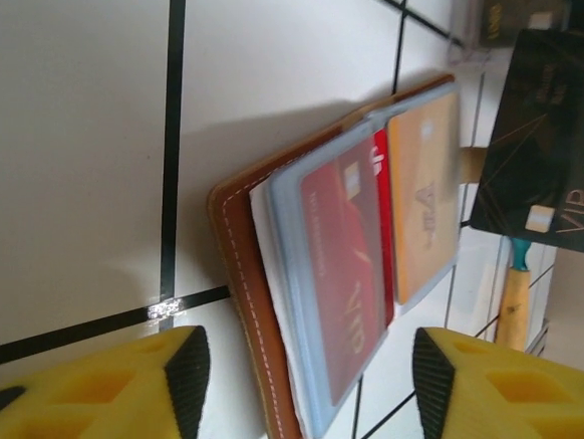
- The gripper is over the black card at (x=558, y=149) and must go to the orange card at (x=427, y=198). Which way across the image should it move, left or right?
A. right
B. left
- B
- Suppose the picture is mirrored left-to-right. Is the black card at (x=558, y=149) then to the left or right of the orange card at (x=427, y=198)?
A. right
B. left
- B
- When handing tools across in bottom-to-top image order, which of the red card at (x=342, y=257) or the black card at (x=558, y=149) passes over first?
A. the red card
B. the black card
- A
